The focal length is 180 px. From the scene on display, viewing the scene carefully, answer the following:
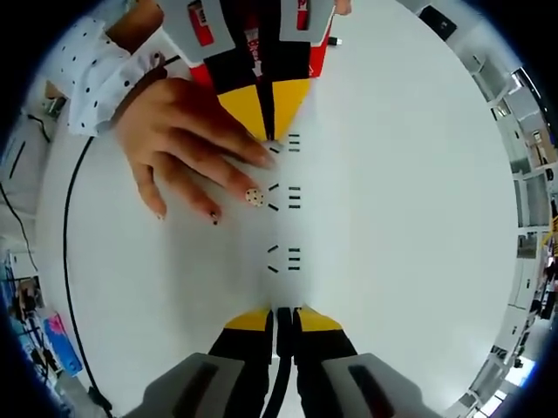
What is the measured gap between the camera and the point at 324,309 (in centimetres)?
12.2

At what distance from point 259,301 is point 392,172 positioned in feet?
0.480

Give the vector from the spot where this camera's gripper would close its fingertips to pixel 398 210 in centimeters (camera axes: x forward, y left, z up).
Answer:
(0.1, -8.5, 6.2)

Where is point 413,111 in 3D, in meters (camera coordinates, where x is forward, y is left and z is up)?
(0.138, -0.146, 0.118)

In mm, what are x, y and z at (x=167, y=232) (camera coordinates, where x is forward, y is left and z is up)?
(122, 87, -11)

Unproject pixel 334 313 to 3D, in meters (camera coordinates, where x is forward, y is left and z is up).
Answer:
(0.122, -0.040, -0.072)

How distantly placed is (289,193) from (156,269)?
121 millimetres

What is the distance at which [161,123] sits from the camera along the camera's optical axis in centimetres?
9.8

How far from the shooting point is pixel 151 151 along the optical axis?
0.105 meters

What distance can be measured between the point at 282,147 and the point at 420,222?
0.440 ft

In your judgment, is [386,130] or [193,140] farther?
[386,130]

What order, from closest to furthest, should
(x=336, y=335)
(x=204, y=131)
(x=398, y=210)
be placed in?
(x=336, y=335), (x=204, y=131), (x=398, y=210)

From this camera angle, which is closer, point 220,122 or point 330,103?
point 220,122

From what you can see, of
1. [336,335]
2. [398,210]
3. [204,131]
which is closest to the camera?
[336,335]

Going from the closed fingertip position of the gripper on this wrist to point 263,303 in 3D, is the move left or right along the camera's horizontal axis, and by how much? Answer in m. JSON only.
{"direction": "left", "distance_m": 0.024}

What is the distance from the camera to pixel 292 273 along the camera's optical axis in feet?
0.403

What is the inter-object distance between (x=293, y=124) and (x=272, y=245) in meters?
0.092

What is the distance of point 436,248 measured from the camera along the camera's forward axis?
12.9 cm

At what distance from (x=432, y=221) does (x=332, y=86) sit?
157mm

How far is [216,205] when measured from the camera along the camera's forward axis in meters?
0.122

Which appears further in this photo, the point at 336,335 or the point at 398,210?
the point at 398,210

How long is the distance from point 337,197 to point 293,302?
3.23 inches

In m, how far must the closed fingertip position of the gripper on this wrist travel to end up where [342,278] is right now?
0.035

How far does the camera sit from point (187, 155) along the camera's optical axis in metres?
0.107

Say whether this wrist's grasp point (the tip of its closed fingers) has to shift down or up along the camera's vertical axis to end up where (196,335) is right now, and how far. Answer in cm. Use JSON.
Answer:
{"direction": "down", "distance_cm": 4.1}

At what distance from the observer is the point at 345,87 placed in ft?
0.443

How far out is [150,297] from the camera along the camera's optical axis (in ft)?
0.385
